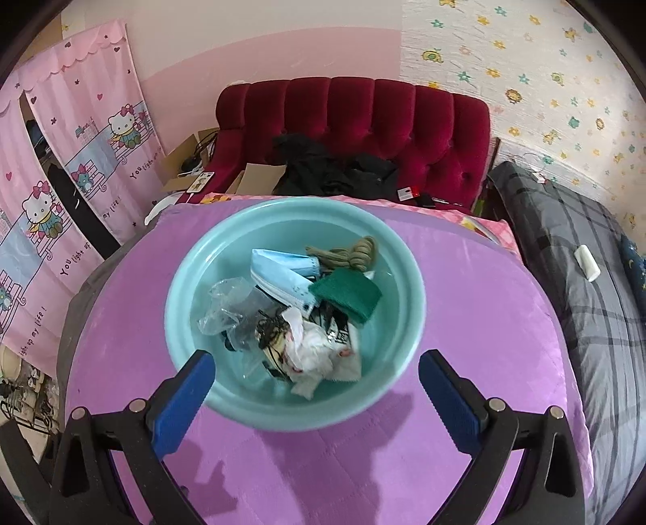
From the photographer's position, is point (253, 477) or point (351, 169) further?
point (351, 169)

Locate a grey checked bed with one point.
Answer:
(579, 323)

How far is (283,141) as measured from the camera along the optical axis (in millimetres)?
907

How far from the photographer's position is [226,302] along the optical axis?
0.243 meters

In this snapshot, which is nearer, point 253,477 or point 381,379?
point 381,379

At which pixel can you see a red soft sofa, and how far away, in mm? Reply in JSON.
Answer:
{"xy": [355, 129], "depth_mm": 881}

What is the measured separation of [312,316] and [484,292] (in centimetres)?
25.8

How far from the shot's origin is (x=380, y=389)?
17.8cm

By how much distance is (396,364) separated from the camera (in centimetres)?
18.9

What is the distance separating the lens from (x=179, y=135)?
1152mm

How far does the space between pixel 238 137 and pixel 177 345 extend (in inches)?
42.17

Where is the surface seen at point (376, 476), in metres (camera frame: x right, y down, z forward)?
(0.062, 0.212, 0.201)

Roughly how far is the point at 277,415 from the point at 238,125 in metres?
1.169

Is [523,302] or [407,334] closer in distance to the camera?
[407,334]

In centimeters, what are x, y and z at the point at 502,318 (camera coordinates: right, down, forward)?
(26.2, 5.5, 28.1)

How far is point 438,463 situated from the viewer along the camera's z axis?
0.644 feet

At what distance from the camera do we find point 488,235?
0.401 metres

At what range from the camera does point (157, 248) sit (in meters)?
0.405

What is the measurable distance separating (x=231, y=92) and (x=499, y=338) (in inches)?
50.64
